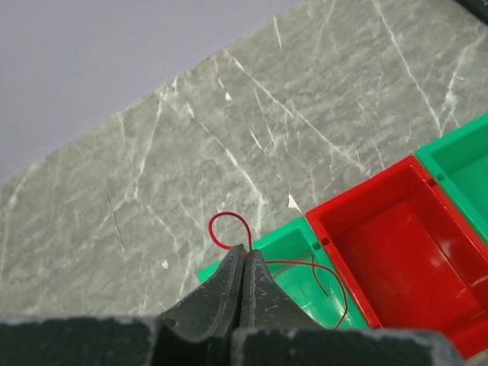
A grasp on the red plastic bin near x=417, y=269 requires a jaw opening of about 11.8 centimetres.
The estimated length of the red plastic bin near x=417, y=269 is 18.2 centimetres.
